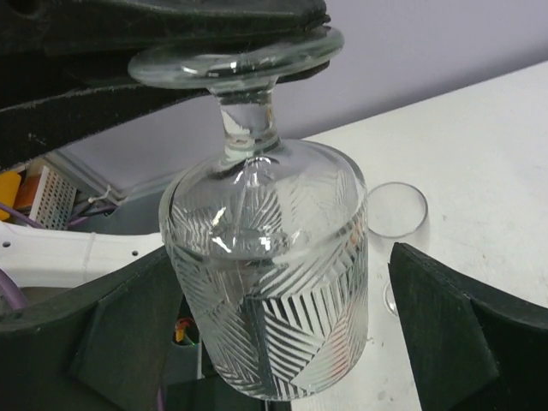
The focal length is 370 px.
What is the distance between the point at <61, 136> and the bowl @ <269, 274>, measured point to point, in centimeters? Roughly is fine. 9 cm.
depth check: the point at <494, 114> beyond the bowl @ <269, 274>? Yep.
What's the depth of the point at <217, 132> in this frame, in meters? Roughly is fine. 0.68 m.
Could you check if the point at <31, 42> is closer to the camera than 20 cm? Yep.
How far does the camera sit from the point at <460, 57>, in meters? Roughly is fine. 0.57 m.
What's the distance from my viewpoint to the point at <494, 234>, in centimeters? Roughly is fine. 46 cm.
